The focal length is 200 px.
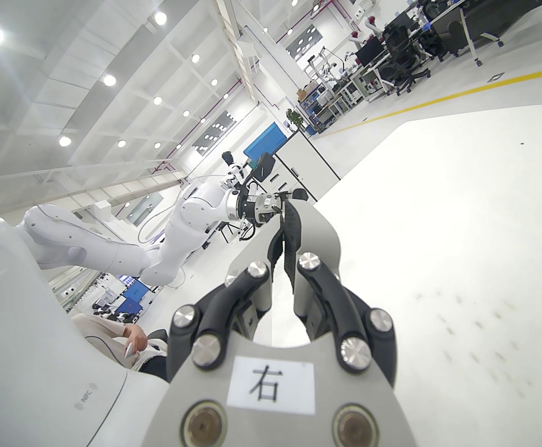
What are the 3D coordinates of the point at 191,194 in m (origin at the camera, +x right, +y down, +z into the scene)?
(-0.179, -0.055, 0.479)

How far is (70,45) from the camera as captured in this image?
216.3 cm

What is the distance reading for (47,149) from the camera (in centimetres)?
309.0

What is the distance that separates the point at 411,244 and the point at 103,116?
16.260 ft

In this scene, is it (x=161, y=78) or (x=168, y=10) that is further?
(x=161, y=78)

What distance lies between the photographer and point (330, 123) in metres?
6.05

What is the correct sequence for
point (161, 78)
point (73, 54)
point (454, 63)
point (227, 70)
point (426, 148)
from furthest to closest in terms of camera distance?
point (227, 70) → point (161, 78) → point (454, 63) → point (73, 54) → point (426, 148)

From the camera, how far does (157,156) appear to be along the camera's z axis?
601.4 cm

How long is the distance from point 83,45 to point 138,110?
1862 millimetres

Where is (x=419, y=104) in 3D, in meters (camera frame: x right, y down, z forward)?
(2.060, -1.526, 2.572)

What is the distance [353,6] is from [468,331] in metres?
7.98

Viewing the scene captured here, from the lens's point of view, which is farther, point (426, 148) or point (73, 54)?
point (73, 54)

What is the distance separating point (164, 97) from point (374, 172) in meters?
5.33

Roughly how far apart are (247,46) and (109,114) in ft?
10.67

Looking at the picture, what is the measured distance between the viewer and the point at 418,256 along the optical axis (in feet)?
0.85

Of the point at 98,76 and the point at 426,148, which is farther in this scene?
the point at 98,76

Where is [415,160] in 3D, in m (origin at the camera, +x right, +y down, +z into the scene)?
(0.316, -0.122, 0.414)

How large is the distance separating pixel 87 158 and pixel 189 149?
2.65m

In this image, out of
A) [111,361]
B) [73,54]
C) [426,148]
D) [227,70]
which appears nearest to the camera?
[111,361]

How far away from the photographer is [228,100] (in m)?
5.92

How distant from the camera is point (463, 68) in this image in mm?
2239

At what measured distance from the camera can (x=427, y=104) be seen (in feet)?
7.82

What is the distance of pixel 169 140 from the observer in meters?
5.82
